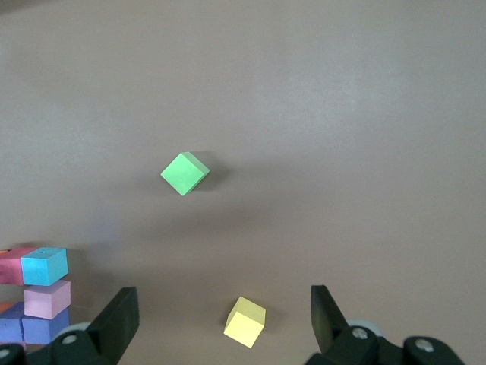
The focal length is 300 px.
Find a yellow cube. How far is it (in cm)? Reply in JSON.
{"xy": [244, 322], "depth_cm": 59.0}
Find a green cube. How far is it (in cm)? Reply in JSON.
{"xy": [184, 172], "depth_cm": 54.2}
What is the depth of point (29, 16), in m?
0.59
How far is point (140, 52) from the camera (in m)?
0.58
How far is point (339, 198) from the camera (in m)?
0.59
